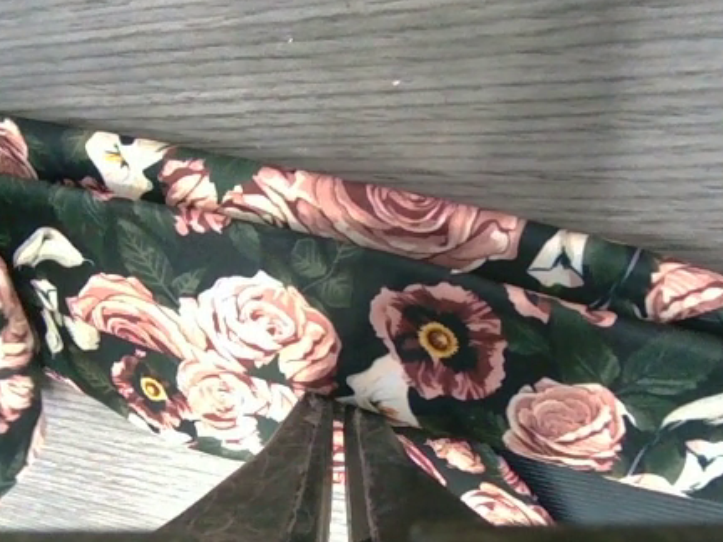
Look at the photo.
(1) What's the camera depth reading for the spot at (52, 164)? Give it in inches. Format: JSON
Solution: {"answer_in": 5.5}
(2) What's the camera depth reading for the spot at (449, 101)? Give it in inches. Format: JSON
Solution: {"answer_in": 4.3}
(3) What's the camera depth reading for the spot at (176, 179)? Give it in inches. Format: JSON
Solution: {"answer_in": 5.1}
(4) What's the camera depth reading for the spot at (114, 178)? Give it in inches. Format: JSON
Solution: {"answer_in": 5.3}
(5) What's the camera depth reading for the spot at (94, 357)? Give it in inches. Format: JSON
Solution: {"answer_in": 6.2}
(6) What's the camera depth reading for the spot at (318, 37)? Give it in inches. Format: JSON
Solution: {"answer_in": 4.4}
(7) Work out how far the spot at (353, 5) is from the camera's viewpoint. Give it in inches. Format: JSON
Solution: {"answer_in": 4.2}
